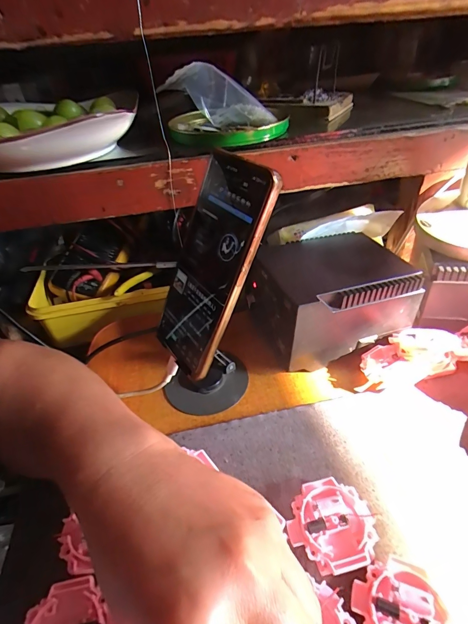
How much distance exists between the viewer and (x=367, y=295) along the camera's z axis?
30.0 cm

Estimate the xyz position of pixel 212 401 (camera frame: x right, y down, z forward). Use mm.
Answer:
(-20, 85, 319)

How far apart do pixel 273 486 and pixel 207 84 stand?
0.383 m

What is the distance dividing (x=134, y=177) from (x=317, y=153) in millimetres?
188

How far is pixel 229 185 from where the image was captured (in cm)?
23.9

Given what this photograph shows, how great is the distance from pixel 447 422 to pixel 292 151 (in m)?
0.291

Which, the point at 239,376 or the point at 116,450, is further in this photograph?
the point at 239,376

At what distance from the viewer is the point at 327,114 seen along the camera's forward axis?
38.4cm

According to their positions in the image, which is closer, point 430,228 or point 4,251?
point 430,228

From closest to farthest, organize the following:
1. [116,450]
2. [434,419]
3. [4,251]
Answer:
[116,450]
[434,419]
[4,251]

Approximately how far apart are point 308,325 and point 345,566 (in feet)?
0.556

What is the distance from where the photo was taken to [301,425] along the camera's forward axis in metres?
0.289

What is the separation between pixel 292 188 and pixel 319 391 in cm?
21.7

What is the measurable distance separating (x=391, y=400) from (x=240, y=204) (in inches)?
8.53

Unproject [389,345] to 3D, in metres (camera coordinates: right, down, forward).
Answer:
(0.155, 0.033, 0.336)

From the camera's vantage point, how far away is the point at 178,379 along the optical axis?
336 millimetres

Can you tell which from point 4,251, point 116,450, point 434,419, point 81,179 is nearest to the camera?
point 116,450

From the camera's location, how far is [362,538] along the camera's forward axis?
21.3 centimetres

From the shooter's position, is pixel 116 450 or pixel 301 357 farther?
pixel 301 357

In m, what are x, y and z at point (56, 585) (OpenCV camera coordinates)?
(-0.106, 0.163, 0.202)

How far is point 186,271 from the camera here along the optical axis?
0.911ft

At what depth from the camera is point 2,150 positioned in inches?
10.88

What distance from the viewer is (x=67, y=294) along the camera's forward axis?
481mm
